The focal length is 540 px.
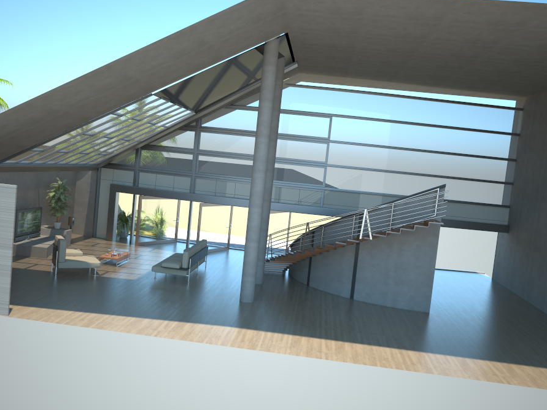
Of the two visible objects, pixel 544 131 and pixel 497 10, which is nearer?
pixel 497 10

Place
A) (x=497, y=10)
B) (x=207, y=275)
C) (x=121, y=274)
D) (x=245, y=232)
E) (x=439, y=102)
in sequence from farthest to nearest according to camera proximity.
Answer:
(x=245, y=232) → (x=439, y=102) → (x=207, y=275) → (x=121, y=274) → (x=497, y=10)

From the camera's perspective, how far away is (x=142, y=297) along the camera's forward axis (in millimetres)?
13837

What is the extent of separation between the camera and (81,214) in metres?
22.3

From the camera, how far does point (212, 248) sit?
21.4 meters

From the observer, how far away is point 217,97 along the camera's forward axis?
18.2 m

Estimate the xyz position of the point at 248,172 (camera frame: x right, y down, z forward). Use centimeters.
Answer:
(-96, -124, 2061)

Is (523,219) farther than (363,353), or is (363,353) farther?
(523,219)

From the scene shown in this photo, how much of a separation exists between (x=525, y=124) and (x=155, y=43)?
1507 centimetres

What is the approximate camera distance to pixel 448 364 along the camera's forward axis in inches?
444

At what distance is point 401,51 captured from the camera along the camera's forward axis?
14.9m

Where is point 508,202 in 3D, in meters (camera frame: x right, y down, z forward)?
(9.01, -0.08, 21.08)

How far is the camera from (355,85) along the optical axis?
21.7 metres

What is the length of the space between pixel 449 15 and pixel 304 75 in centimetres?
955

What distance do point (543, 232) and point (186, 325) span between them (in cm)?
1216

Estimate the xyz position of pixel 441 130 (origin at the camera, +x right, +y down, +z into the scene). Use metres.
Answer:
(6.30, -2.80, 20.58)

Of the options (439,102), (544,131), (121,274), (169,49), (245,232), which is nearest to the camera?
(169,49)

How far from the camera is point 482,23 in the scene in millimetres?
11548

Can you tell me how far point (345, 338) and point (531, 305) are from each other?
8.73 meters

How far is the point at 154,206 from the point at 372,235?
9.98 meters

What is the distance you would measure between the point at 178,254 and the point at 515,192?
12.7m

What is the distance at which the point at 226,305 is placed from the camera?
13.9 meters

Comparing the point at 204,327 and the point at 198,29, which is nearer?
the point at 198,29
